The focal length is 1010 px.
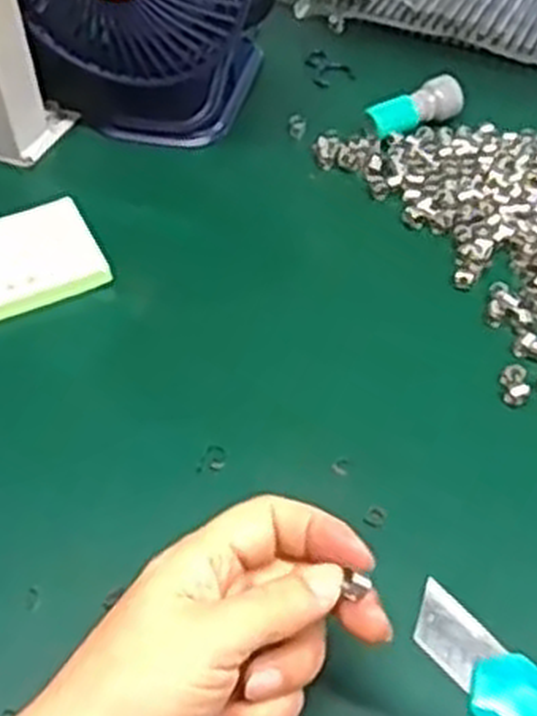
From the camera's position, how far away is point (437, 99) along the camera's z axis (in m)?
0.612

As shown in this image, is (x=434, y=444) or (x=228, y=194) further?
(x=228, y=194)

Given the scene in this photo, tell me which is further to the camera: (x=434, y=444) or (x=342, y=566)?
(x=434, y=444)

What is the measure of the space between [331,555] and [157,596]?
0.195 ft

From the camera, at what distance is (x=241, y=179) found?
0.598 meters

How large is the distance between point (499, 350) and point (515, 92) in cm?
23.7

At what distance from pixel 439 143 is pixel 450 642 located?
1.215 feet

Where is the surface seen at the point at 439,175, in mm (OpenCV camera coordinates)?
(99, -105, 576)

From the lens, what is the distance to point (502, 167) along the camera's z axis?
22.77 inches

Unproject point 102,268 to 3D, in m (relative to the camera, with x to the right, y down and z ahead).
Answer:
(-0.085, -0.047, 0.528)

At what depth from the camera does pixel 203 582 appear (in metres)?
0.321

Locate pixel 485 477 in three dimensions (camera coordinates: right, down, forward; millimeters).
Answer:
(95, 52, 435)

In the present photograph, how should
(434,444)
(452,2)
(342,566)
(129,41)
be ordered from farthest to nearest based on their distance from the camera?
(452,2) → (129,41) → (434,444) → (342,566)

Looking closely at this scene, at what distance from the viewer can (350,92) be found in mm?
655

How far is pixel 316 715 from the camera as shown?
0.357 metres

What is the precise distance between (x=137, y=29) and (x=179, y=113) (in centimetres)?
6.6

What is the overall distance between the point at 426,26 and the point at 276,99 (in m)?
0.127

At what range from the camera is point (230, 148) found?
61.9 cm

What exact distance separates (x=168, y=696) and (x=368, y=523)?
145 millimetres

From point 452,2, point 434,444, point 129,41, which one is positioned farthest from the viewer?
point 452,2

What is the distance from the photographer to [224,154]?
0.616 meters

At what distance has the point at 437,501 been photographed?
428 mm

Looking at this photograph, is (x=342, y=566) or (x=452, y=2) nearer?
(x=342, y=566)
